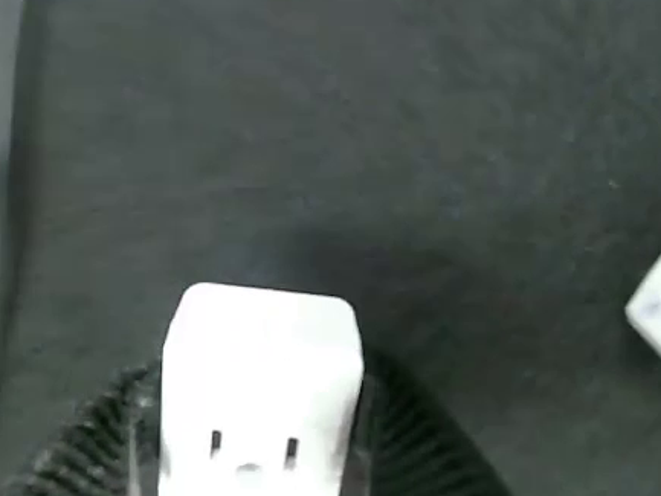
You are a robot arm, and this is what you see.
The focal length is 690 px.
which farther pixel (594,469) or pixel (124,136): Pixel (594,469).
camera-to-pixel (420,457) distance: 101mm.
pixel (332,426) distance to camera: 114mm.
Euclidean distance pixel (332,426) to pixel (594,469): 86mm.
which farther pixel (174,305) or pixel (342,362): Pixel (174,305).
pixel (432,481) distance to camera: 96mm.
